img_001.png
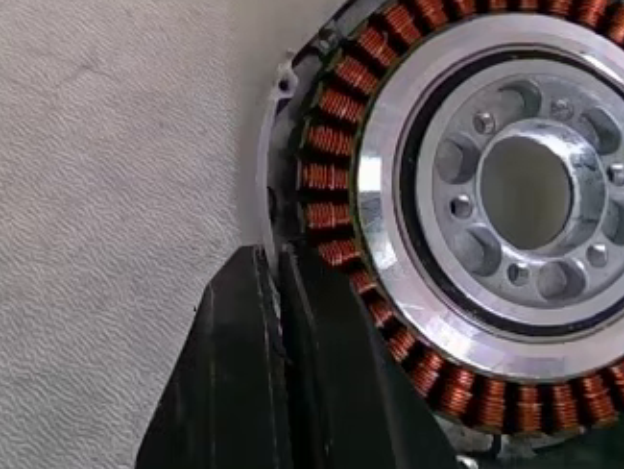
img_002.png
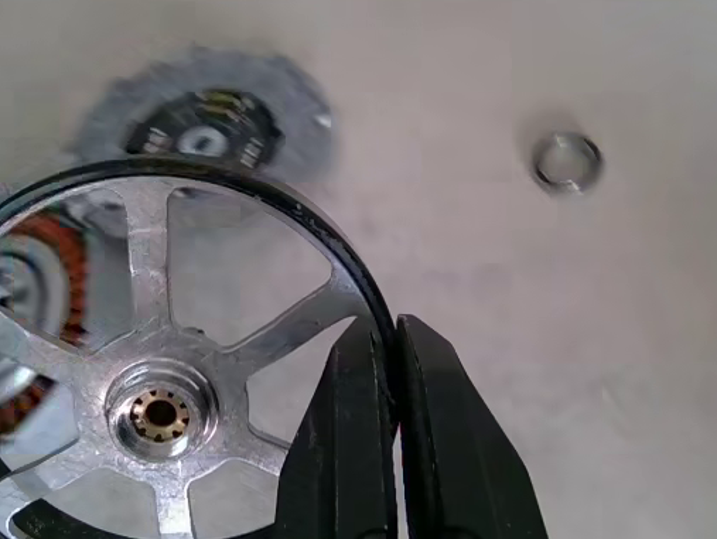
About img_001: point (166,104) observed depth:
5 inches.
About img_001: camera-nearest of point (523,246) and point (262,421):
Point (262,421).
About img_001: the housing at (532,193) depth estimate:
5 inches.
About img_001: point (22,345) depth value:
4 inches.
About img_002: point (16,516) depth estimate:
4 inches.
